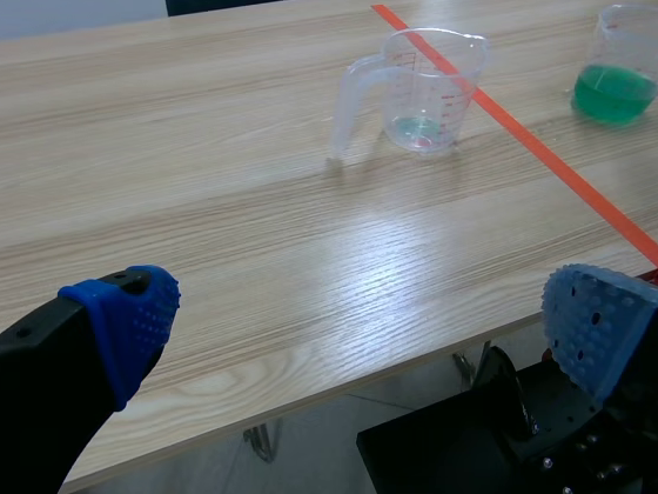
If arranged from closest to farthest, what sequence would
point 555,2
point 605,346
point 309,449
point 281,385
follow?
point 605,346
point 281,385
point 555,2
point 309,449

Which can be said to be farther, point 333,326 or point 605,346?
point 333,326

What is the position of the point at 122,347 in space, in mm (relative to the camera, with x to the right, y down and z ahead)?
(-44, 21, 96)

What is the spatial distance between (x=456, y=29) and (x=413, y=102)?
302 millimetres

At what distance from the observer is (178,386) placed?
11.30 inches

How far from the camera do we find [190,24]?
63.7 cm

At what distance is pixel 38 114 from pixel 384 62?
0.365m

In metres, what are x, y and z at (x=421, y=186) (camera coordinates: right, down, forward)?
(0.083, -0.054, 0.418)

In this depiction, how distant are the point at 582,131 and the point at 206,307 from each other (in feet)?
1.358

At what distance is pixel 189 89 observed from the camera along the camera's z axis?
52.3 cm

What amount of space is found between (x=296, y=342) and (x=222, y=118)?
28.1 cm

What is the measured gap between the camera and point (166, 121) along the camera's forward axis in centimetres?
48.1

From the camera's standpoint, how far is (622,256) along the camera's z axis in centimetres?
36.6

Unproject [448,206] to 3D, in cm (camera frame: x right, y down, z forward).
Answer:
(10.3, -3.5, 40.2)

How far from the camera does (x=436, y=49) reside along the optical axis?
17.34 inches

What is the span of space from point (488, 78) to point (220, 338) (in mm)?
438

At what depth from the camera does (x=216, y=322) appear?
1.049ft

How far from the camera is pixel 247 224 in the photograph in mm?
384

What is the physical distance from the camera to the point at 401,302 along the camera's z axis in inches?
13.11

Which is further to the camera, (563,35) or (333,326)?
(563,35)

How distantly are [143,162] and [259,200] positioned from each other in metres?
0.125

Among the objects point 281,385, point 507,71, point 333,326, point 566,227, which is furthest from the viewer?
point 507,71
